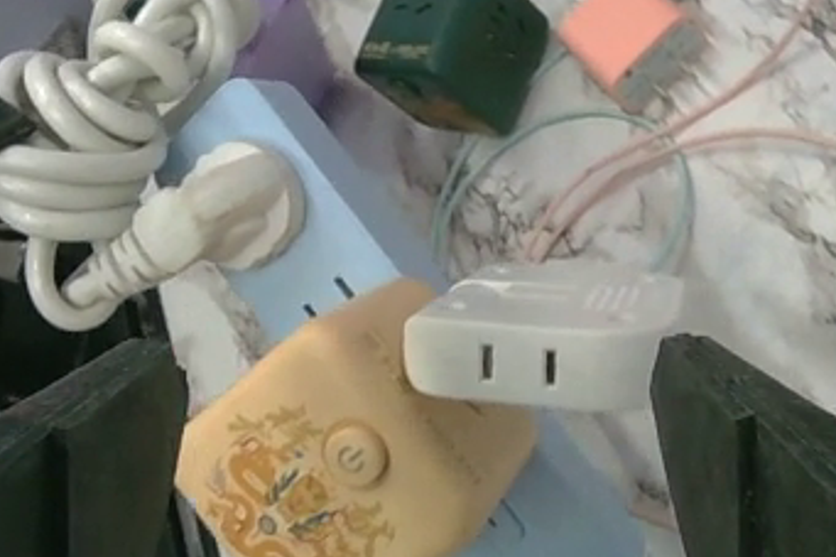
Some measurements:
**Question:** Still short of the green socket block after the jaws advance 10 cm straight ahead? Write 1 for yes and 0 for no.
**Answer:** 1

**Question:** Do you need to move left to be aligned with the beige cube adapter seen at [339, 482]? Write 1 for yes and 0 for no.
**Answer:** 1

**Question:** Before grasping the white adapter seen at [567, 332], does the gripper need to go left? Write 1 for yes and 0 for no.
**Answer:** 0

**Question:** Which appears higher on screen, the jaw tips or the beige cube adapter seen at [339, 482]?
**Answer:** the jaw tips

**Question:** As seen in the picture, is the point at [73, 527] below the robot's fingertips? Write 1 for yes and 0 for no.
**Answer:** 1

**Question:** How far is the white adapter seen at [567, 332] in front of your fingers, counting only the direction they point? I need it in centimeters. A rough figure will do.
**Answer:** about 2 cm

